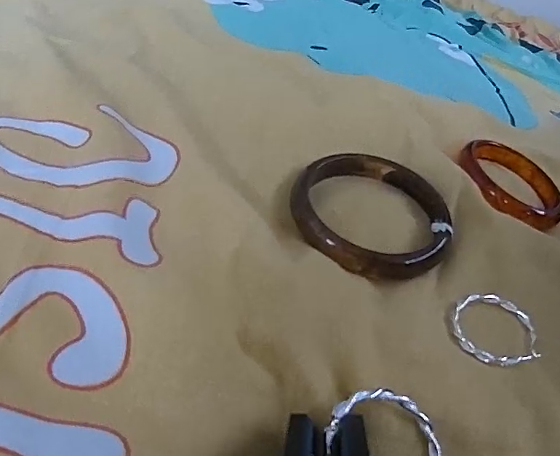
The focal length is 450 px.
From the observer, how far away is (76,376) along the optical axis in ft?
0.37

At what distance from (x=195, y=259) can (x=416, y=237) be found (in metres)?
0.10

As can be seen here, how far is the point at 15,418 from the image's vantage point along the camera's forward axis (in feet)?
0.32

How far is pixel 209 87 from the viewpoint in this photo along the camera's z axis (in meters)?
0.26

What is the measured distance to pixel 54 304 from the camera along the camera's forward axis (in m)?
0.13

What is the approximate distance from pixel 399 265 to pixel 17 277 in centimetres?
14.4

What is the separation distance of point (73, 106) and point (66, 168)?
0.180 ft

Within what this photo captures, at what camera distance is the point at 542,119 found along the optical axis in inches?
14.45

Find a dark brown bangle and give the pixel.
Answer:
[370,226]

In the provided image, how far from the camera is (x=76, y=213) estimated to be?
0.520 feet

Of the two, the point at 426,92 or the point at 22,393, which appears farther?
the point at 426,92

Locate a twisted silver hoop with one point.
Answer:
(426,430)

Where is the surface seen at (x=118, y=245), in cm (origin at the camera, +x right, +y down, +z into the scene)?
(-5.7, 0.4, 15.1)

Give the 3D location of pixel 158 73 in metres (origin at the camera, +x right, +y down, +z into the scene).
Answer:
(-0.075, -0.096, 0.256)

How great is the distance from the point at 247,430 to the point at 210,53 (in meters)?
0.26

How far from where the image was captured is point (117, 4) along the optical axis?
1.186 ft

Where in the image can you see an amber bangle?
[512,183]

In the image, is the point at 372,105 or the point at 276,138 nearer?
the point at 276,138

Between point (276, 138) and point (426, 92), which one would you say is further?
point (426, 92)

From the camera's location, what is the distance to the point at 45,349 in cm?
11.5
